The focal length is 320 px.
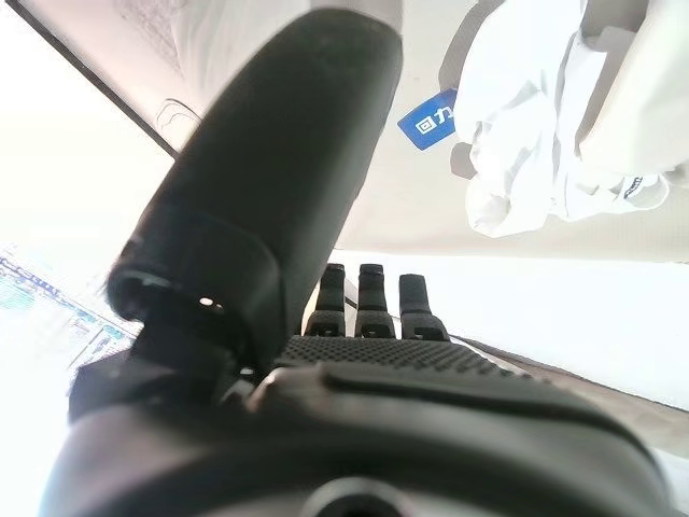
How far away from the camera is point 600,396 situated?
0.707m

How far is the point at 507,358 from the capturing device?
86.1cm

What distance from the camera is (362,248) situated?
0.857m

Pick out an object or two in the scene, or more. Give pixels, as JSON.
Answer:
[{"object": "white cloth", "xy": [538, 140]}]

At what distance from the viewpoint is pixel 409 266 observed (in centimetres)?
78.0
